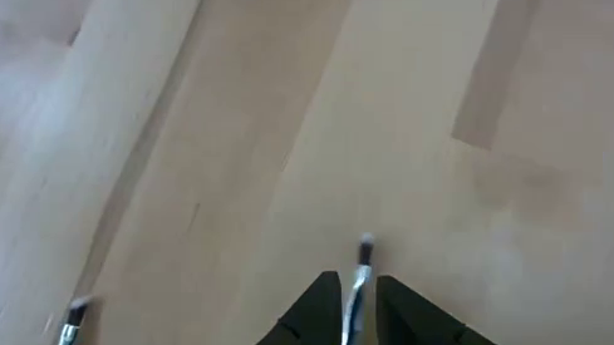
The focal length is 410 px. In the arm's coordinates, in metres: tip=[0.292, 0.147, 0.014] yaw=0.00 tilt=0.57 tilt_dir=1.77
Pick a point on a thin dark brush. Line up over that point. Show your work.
Thin dark brush: at (357, 301)
Where the gripper would land: (363, 292)
Offset right in the picture ≈ -0.002 m
Offset up in the picture ≈ -0.002 m
Picture right, in the arm's axes = (cos(yaw), sin(yaw)) = (cos(0.00), sin(0.00)) = (1.000, 0.000)
Picture up, in the arm's axes = (-sin(yaw), cos(yaw)) = (0.000, 1.000)
Move = offset right × picture right + offset up × picture up = -0.002 × (1.000, 0.000) + (-0.002) × (0.000, 1.000) = (-0.002, -0.002) m
Target = tip + move = (0.292, 0.147) + (-0.002, -0.002) = (0.290, 0.145) m
Distance to move = √((-0.002)² + (-0.002)²) = 0.003 m
Lined up before the move (within 0.02 m)? 0.003 < 0.02, so yes
